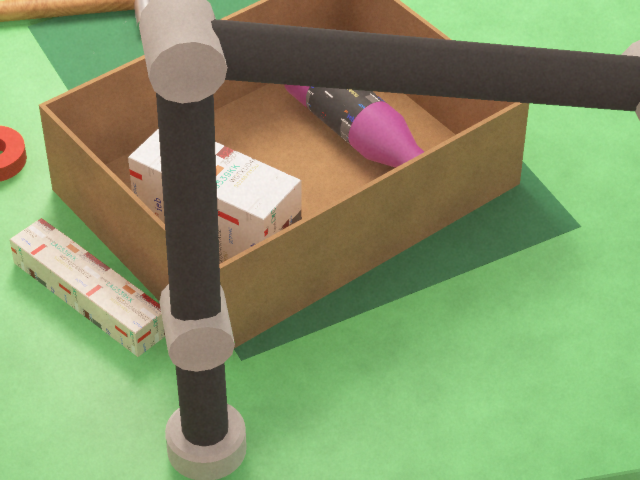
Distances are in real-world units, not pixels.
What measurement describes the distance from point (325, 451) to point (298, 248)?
19.7 cm

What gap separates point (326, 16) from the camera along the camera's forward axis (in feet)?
6.18

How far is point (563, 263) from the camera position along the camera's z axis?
66.80 inches

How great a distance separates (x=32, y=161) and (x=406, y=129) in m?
0.41

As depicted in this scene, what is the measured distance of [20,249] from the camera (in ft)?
5.46

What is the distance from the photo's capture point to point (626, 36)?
6.411 ft

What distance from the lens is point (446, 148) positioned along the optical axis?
1.65 meters

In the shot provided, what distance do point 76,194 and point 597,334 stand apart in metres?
0.55

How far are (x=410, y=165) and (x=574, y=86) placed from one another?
1.271 feet

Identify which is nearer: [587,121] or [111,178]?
[111,178]

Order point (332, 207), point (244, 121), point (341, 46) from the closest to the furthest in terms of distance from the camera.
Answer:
point (341, 46), point (332, 207), point (244, 121)

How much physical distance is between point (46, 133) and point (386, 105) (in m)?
0.36

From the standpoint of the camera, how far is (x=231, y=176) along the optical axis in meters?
1.64

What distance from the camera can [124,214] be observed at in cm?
162.8

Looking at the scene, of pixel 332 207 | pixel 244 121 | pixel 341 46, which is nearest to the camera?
pixel 341 46

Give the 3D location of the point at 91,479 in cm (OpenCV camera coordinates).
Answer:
(-20.8, 21.8, 150.8)

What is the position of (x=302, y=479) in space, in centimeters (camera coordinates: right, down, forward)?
(-1.6, 21.8, 150.8)

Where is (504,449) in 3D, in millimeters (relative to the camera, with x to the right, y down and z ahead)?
(170, 193, 1532)

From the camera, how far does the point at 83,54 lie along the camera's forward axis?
193.0 centimetres

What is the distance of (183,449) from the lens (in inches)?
58.59

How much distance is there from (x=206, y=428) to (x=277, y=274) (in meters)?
0.19

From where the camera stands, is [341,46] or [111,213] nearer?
[341,46]
